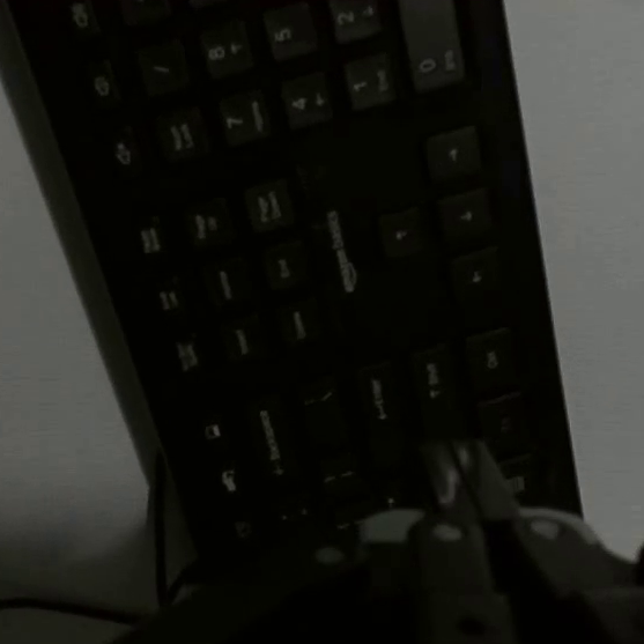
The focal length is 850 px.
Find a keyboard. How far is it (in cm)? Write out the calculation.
Pixel: (287, 125)
Opposite edges: (101, 281), (535, 216)
Size in pixels = √((535 − 101)² + (281 − 216)²) = 439 px
True size ≈ 13.9 cm
Distance from the camera = focal length × true size / size in pixels = 850 × 13.9 / 439 = 26.9 cm
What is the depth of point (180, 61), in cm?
24.3
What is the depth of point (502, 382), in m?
0.288
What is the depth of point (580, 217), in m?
0.282
